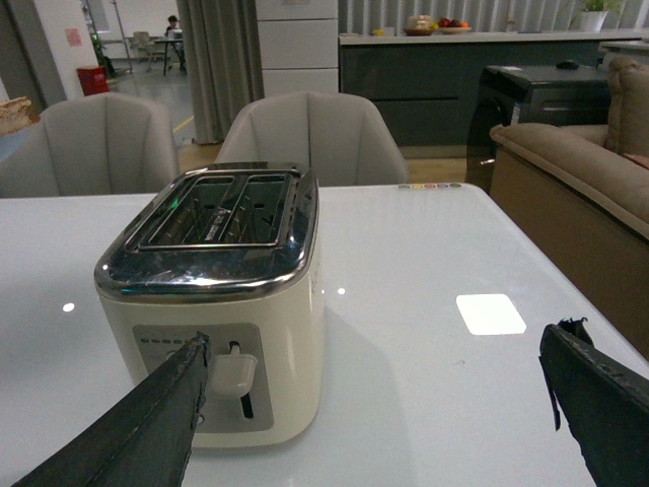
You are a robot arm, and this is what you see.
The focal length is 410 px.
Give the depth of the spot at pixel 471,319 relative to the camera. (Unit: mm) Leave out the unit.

503

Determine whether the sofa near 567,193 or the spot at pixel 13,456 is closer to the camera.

spot at pixel 13,456

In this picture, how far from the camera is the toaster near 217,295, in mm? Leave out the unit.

245

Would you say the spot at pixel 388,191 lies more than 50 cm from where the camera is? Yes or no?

yes

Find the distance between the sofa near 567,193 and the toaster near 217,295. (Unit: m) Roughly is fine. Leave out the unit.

1.29

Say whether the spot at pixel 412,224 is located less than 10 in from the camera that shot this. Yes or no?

no

